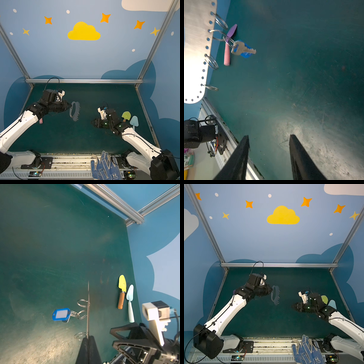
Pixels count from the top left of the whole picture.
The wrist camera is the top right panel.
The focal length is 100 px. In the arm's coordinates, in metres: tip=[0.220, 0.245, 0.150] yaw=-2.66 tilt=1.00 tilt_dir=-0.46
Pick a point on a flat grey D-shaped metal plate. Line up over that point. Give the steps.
Flat grey D-shaped metal plate: at (193, 46)
Going straight down, the gripper lands at: (315, 125)
Offset right in the picture ≈ -0.082 m
Offset up in the picture ≈ 0.104 m
Picture right, in the arm's axes = (cos(yaw), sin(yaw)) = (cos(-2.66), sin(-2.66)) = (-0.886, -0.463)
Picture up, in the arm's axes = (-sin(yaw), cos(yaw)) = (0.463, -0.886)
Move = offset right × picture right + offset up × picture up = -0.082 × (-0.886, -0.463) + 0.104 × (0.463, -0.886) = (0.121, -0.054) m
Target = tip + move = (0.220, 0.245) + (0.121, -0.054) = (0.341, 0.191) m
Distance to move = √(0.121² + (-0.054)²) = 0.133 m
Lined up before the move (within 0.02 m)? 0.133 ≥ 0.02, so no
